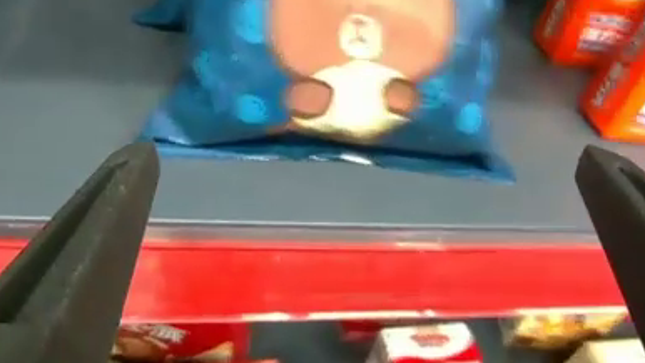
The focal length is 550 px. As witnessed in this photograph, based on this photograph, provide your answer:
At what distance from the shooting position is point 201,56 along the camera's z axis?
0.868 feet

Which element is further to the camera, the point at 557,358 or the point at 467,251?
the point at 557,358

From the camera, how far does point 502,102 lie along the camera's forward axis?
0.386m

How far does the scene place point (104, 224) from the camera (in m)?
0.096

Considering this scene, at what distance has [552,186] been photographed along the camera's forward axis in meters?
0.328

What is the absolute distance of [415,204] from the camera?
297mm

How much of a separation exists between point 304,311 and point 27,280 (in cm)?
20.4

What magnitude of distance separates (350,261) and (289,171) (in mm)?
60

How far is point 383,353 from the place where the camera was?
21.77 inches

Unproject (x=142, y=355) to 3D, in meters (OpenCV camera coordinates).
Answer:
(-0.193, 0.187, 0.594)

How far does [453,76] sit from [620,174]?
174mm

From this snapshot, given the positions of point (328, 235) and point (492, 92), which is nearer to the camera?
point (328, 235)

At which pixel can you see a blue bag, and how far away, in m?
(336,10), 0.250 m

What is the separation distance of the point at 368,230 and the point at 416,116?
2.50 inches

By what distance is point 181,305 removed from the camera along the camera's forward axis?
0.263 m

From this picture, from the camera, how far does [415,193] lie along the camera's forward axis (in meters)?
0.303

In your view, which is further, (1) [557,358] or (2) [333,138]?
(1) [557,358]

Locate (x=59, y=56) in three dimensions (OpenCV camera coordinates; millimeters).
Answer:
(-162, -77, 338)
